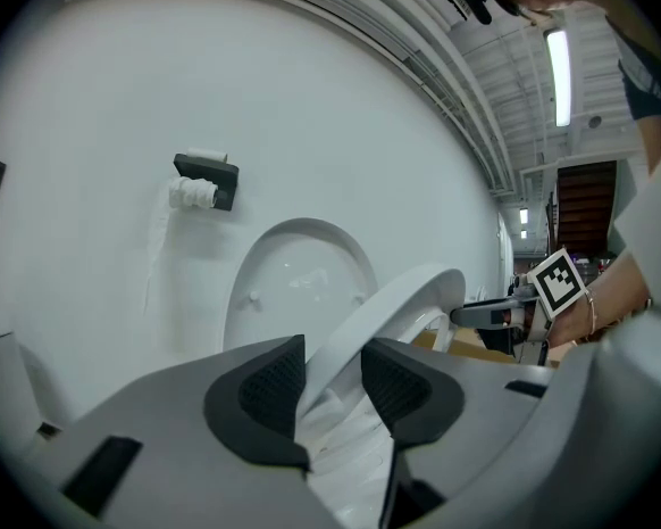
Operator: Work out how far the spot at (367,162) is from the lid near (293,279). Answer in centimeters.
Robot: 65.0 centimeters
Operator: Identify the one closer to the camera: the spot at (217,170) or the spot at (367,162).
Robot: The spot at (217,170)
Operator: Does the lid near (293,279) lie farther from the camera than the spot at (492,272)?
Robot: No
